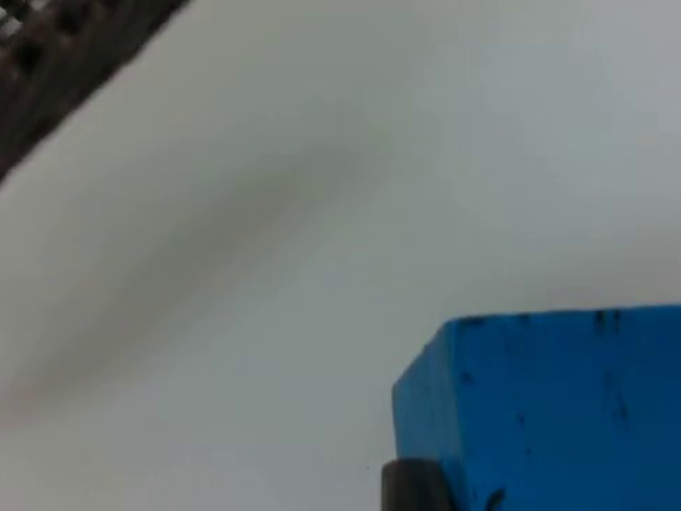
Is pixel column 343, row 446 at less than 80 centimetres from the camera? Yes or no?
yes
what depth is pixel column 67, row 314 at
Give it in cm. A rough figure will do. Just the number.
41
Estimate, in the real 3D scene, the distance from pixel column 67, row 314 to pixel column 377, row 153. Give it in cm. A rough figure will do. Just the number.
18
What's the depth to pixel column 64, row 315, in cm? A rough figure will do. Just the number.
41
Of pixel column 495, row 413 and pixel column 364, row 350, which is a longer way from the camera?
pixel column 364, row 350
